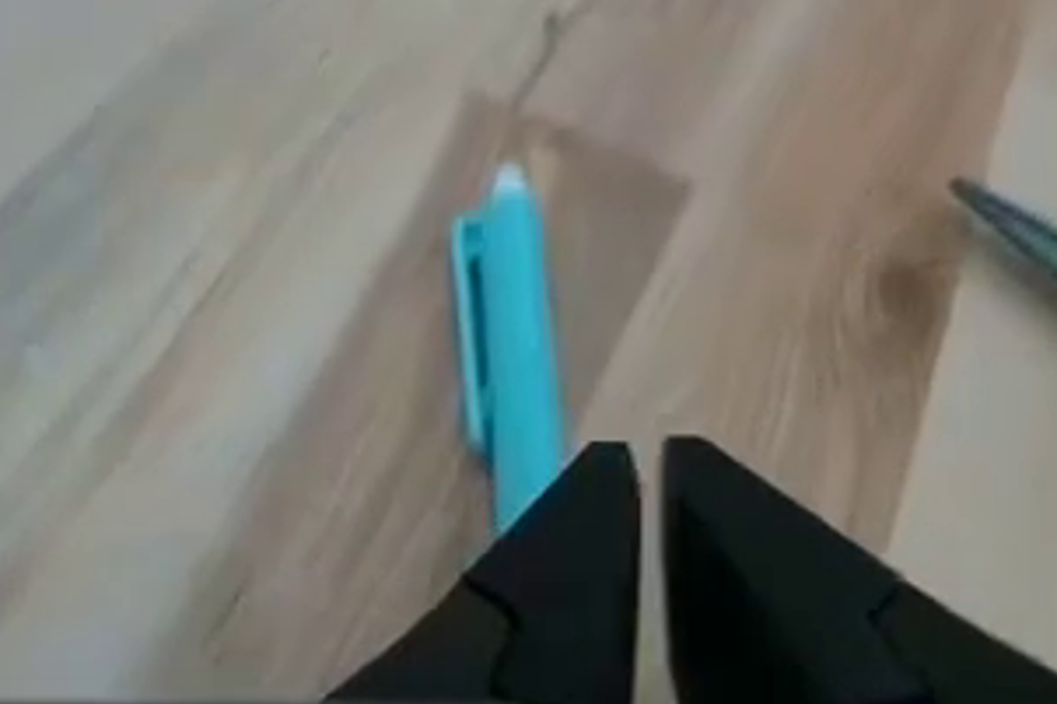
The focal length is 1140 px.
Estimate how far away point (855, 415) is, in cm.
16.0
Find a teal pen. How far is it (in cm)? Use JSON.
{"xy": [498, 250], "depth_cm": 16.5}
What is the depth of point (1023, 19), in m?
0.223
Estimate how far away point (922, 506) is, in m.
0.153
